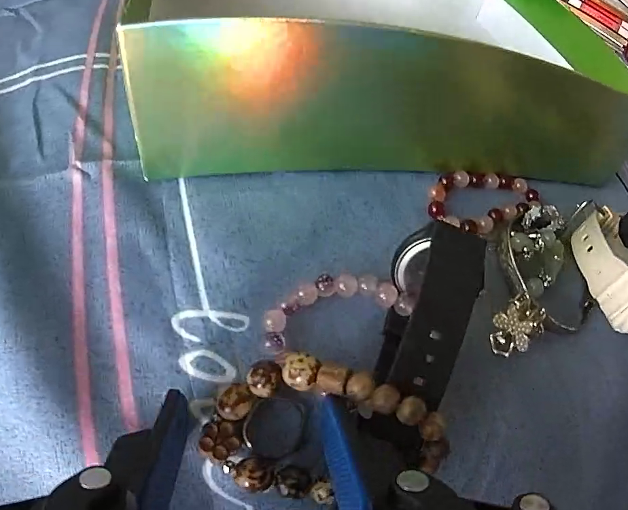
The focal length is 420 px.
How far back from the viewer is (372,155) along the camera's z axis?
17.6 cm

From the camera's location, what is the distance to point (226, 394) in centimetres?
11.6

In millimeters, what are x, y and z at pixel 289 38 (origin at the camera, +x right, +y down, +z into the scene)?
(-5, -68, 119)

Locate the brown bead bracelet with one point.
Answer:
(287, 381)

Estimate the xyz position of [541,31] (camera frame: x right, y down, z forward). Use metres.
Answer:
(0.180, -0.174, 0.254)

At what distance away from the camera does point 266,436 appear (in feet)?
0.39

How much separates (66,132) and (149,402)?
138mm

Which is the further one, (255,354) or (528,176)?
(528,176)

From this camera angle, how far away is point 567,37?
231 millimetres

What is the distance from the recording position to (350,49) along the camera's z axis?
0.13 metres

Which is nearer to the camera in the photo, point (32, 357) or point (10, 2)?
point (32, 357)

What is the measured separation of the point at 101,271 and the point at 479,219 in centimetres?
16.2

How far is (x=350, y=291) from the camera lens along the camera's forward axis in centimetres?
15.3

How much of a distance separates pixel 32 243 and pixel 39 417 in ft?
0.23

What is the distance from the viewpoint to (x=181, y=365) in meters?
0.13

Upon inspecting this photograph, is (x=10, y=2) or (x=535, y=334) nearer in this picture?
(x=535, y=334)

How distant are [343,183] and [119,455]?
139 mm

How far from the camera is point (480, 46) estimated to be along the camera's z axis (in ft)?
0.43
